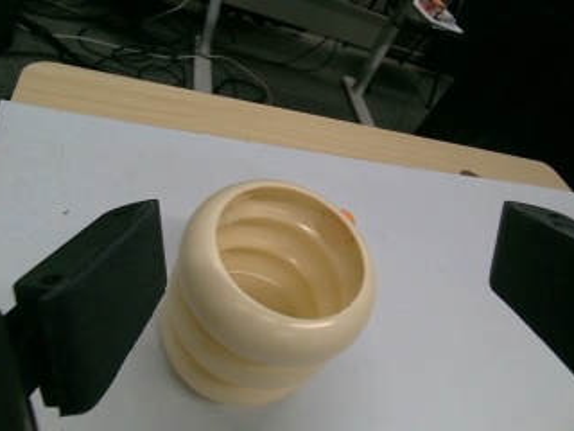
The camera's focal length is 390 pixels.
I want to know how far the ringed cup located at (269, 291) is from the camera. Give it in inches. Looks like 10in.
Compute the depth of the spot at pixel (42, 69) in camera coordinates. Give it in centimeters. Estimated at 37cm.
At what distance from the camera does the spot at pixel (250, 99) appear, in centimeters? 157cm or so.
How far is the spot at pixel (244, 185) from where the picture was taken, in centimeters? It's roughly 21cm from the lens.
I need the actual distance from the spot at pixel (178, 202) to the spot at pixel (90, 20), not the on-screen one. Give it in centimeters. ~155cm
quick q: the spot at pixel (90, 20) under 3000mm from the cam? Yes
